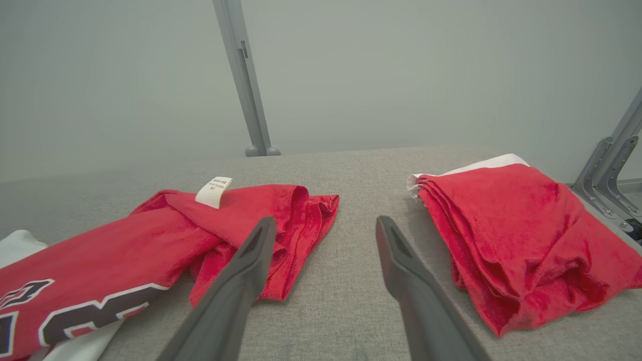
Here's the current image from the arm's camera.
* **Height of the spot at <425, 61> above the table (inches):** 3.1
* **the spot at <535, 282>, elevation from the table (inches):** 0.8
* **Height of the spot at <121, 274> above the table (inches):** 1.7
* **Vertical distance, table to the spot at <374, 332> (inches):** 0.0
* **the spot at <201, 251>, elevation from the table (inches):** 1.3
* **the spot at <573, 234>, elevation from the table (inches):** 1.3
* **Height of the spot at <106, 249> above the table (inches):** 1.9
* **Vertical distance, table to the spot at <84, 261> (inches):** 1.8
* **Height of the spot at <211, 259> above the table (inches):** 1.0
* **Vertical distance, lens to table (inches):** 6.9
